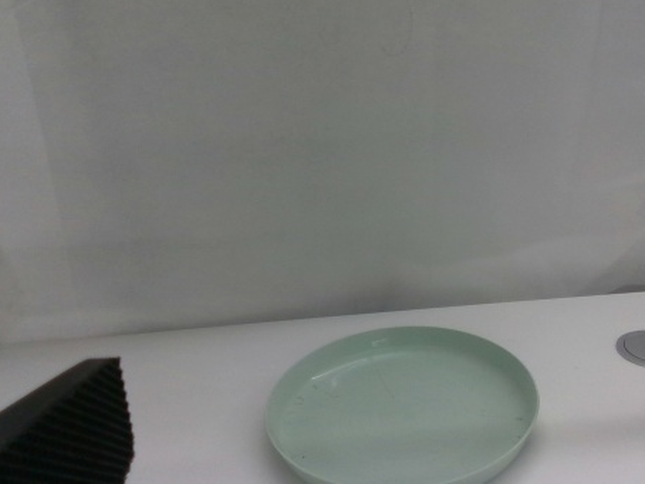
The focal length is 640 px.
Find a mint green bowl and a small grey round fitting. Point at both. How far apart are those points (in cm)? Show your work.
Mint green bowl: at (405, 406), depth: about 45.6 cm
Small grey round fitting: at (642, 347), depth: about 51.1 cm
Difference in the image plane: about 19.4 cm
Depth difference = 51.1 - 45.6 = 5.5 cm
Distance = sqrt(difference in the image plane^2 + depth difference^2) = sqrt(19.4^2 + 5.5^2) = 20.2 cm
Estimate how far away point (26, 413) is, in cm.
9.4
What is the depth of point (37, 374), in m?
0.556
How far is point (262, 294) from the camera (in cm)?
61.6
